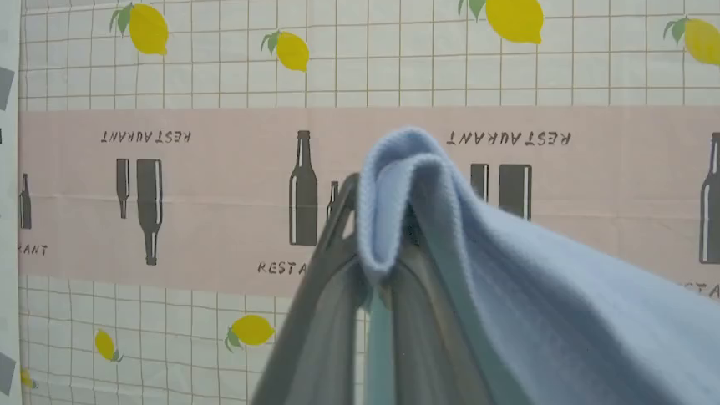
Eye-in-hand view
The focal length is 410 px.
Euclidean distance the spot at pixel (x=88, y=22) to the partition at (x=409, y=38): 563mm
Euclidean distance the spot at pixel (x=484, y=174) to the spot at pixel (x=667, y=18): 338mm
Euclidean distance the spot at pixel (x=68, y=226) to the spot at pixel (x=177, y=74): 343mm
Euclidean distance the spot at pixel (x=700, y=231) to the spot at pixel (x=436, y=98): 417mm
